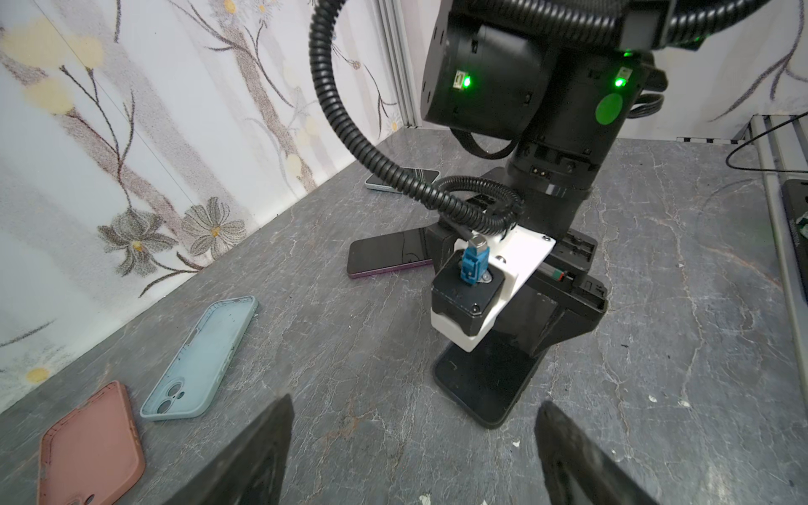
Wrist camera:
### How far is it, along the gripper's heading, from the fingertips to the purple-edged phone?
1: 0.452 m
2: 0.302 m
2

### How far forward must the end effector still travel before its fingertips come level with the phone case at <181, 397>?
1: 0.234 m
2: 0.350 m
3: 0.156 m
3

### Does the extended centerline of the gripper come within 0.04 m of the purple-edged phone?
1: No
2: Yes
1

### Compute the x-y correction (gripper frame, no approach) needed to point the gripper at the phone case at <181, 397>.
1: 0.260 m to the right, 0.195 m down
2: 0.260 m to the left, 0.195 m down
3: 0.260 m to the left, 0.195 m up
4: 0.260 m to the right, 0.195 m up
2

